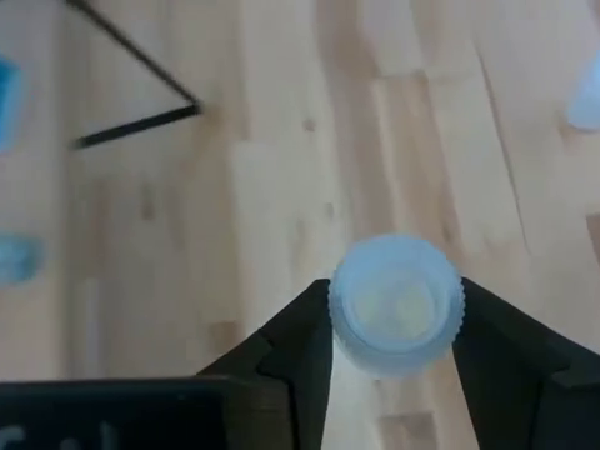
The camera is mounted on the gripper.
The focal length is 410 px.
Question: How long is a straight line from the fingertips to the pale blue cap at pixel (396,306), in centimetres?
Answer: 2.3 cm

